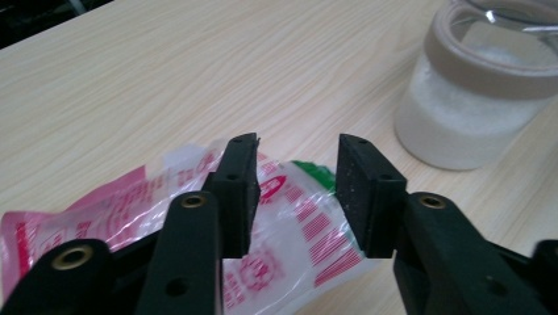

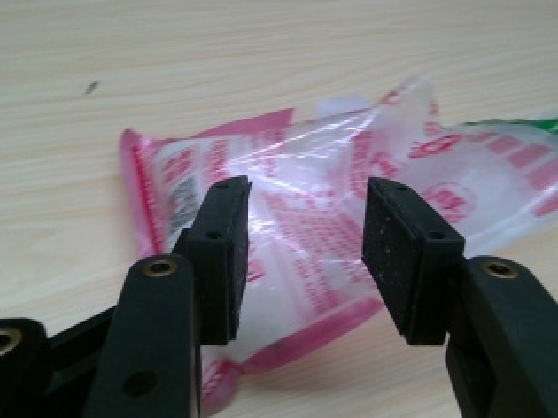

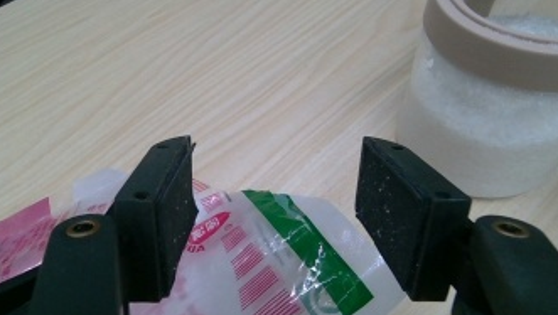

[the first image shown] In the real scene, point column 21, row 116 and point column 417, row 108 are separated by 36.7cm, point to point.
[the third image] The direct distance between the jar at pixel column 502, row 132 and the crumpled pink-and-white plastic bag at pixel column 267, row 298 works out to 11.5cm.
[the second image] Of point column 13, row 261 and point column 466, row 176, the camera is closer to point column 466, row 176.
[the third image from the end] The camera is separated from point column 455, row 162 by 20.5cm.
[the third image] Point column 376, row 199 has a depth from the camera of 9.8cm.
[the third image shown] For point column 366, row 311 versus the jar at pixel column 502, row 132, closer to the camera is point column 366, row 311.
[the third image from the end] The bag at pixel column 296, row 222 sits 16.1cm from the camera.
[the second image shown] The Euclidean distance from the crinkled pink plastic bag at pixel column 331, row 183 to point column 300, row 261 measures 4.1cm.
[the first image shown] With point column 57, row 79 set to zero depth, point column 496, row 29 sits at -12.6cm.
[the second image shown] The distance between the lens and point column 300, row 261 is 14.8cm.
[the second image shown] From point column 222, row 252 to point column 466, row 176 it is 11.9cm.
